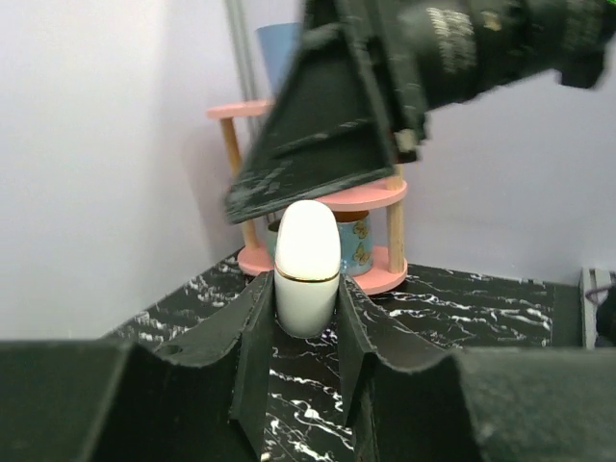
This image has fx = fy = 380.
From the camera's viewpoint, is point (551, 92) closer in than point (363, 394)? Nope
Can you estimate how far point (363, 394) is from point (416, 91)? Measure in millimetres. It's about 135 mm.
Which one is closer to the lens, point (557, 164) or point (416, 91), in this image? Point (416, 91) is closest.
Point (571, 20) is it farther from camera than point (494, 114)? Nope
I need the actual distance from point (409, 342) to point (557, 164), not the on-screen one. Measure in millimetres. 728 mm or so.
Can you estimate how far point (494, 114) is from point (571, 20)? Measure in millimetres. Roughly 563 mm.
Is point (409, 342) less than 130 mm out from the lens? Yep
